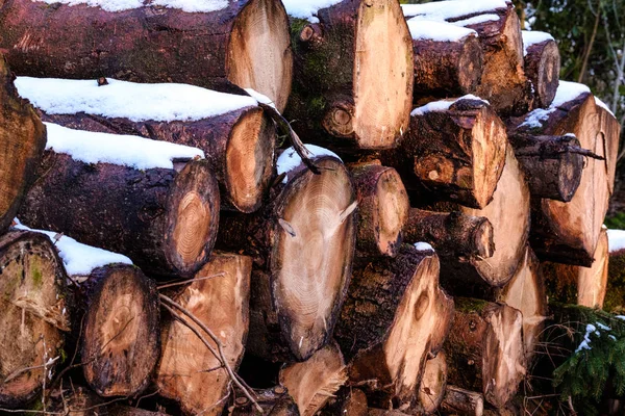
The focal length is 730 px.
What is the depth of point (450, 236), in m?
3.025
